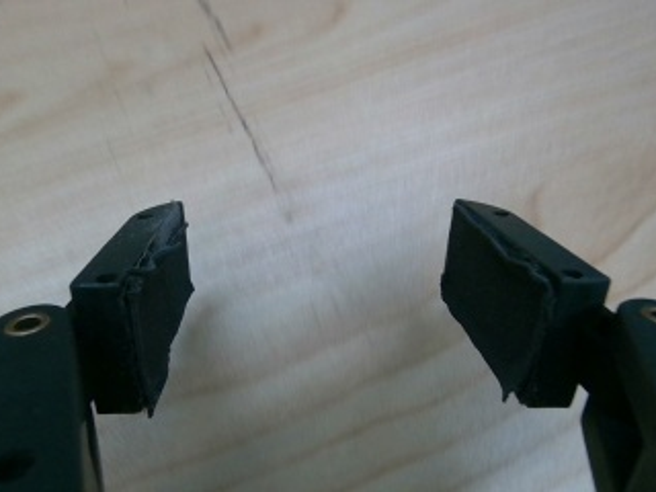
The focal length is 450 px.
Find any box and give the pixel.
not in frame
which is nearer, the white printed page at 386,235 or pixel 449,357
not in this picture
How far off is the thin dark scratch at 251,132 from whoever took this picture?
14.0 cm
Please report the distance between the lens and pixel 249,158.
13.5 cm
